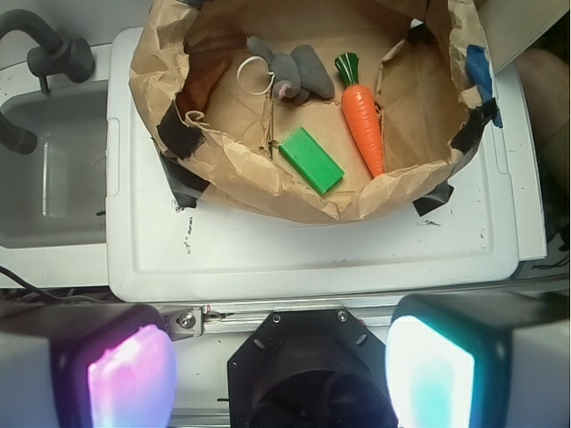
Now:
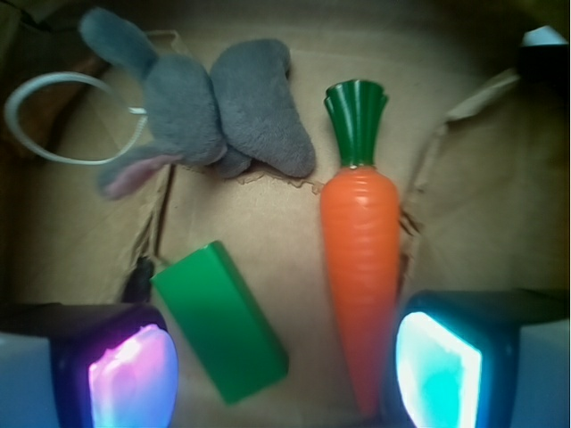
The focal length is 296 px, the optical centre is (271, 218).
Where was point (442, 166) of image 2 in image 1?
[386, 84]
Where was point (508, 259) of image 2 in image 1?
[424, 116]
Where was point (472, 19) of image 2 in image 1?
[385, 23]
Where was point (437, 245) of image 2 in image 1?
[392, 116]
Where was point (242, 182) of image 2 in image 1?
[304, 106]
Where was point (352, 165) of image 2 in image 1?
[351, 84]
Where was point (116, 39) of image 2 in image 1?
[263, 47]
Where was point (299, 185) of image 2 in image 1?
[329, 103]
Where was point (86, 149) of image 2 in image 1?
[225, 105]
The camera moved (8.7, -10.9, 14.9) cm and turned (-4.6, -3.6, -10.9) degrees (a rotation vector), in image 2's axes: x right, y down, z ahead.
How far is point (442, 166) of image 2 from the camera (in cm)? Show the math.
Match in image 1: (386, 84)
Lens distortion: small
Corrected for the turn = (386, 84) rotated by (4.6, 3.6, 10.9) degrees = (440, 78)
Shift in y = 78 − 166 = -88 px
Pixels from centre = 78 − 218 = -140 px
Depth = (focal length × move down − pixels from centre × move ahead) / shift = (296 × (-10.9) − (-140) × 14.9) / (-88) = (-3226.4 − (-2086)) / (-88) = -1140.4 / (-88) = 13.0 cm
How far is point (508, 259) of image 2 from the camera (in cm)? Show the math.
Match in image 1: (424, 116)
Lens distortion: too large to triangulate
Estimated depth ≈ 11.9 cm
